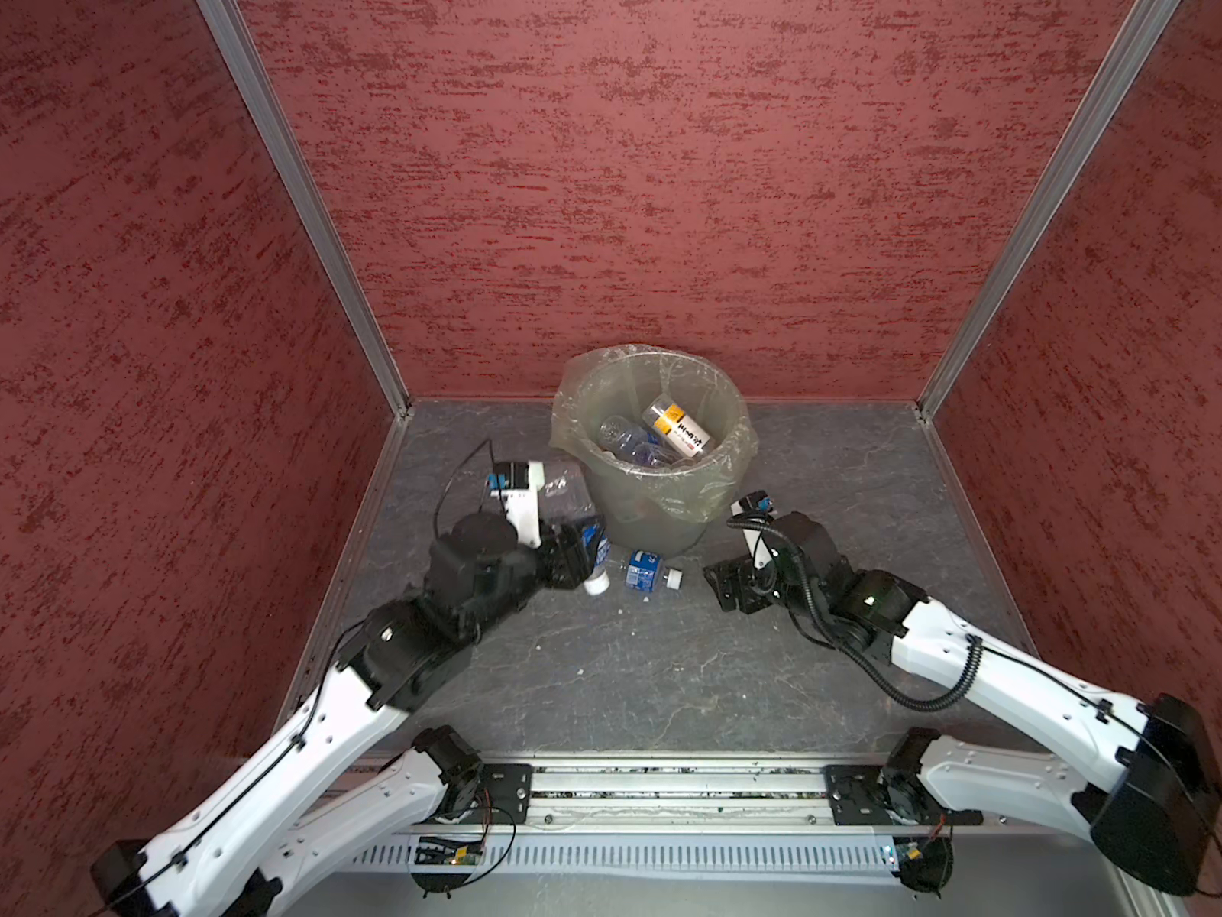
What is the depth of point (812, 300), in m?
1.061
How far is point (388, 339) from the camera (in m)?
1.159
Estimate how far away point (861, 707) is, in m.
0.841
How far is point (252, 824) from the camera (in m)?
0.404
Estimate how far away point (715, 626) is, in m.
0.919
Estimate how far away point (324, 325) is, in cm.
98.6
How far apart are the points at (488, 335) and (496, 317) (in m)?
0.049
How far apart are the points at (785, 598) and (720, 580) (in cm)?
8.8
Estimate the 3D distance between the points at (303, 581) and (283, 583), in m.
0.059
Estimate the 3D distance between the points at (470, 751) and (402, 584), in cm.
38.3
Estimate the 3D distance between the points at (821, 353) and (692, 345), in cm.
27.2
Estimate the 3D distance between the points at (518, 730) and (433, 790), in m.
0.204
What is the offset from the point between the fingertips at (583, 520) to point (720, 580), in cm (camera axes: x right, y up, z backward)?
17.2, -7.9, -2.2
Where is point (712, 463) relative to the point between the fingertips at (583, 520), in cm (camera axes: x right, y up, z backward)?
17.1, 6.9, -8.5
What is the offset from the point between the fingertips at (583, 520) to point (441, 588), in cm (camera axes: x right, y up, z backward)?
-10.5, -3.6, 19.8
